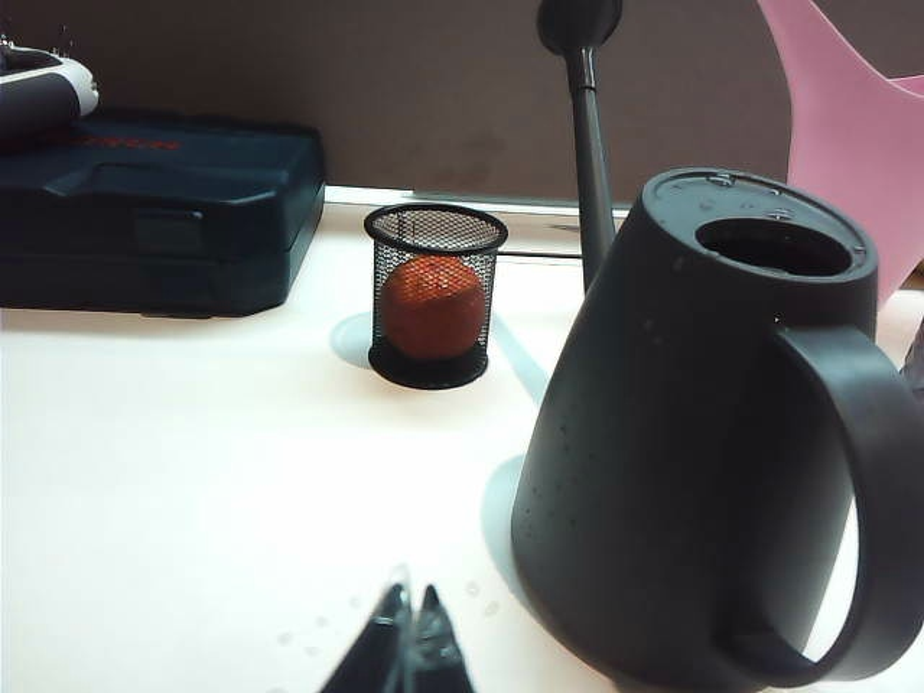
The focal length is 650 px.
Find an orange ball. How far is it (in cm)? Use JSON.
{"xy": [432, 296], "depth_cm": 40.1}
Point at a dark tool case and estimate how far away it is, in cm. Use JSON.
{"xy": [152, 210], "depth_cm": 44.0}
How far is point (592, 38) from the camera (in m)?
0.400
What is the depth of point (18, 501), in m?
0.316
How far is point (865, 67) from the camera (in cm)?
48.1
